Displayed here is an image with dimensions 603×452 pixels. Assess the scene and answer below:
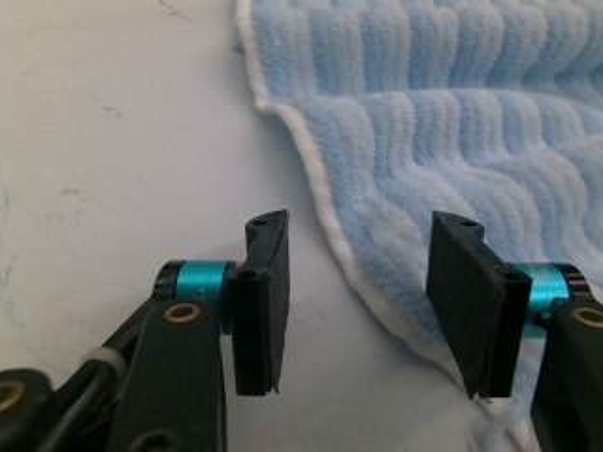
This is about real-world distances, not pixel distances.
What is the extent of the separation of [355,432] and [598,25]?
18.9cm

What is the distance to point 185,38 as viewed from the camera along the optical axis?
0.544 feet

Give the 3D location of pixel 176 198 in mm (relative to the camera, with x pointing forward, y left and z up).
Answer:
(123, 37, 8)

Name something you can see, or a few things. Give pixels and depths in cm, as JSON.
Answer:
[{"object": "towel", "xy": [532, 123], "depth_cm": 14.5}]

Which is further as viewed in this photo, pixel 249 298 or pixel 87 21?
pixel 87 21

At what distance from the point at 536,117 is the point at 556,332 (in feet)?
0.360

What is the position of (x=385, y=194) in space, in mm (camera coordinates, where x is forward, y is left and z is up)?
(117, -24, 9)

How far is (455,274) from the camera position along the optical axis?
3.32 inches

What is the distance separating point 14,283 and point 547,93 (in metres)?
0.195

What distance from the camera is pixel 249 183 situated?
13.0 centimetres

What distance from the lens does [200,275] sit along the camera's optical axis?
0.079 m

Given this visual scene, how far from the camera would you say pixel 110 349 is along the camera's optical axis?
0.222ft

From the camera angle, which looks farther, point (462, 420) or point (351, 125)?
point (351, 125)

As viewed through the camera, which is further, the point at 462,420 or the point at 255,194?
the point at 255,194

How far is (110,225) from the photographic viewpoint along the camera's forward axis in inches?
4.56

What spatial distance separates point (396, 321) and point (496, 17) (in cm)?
13.1

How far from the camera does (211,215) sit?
0.400ft

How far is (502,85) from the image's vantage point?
6.36 inches
